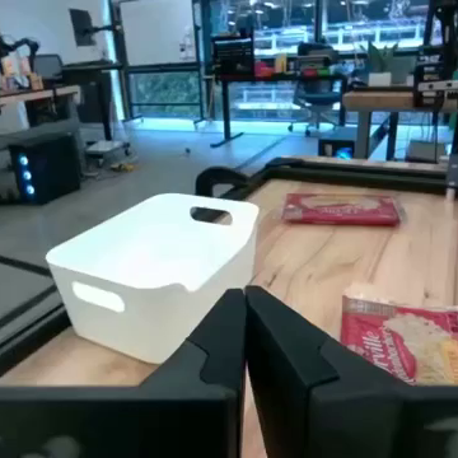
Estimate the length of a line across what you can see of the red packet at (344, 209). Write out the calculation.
Physical size ≈ 16.5 cm
Opposite edges: (284, 207), (398, 211)
Apparent size = √((398 - 284)² + (211 - 207)²) = 114 px
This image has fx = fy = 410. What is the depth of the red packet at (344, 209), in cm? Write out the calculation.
Depth = focal length × physical size / apparent size = 410 × 16.5 / 114 = 59.3 cm
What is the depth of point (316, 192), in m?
0.726
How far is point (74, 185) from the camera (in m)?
3.560
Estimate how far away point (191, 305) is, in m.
0.341
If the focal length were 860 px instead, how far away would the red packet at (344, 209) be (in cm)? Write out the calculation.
Depth = focal length × physical size / apparent size = 860 × 16.5 / 114 = 124.5 cm
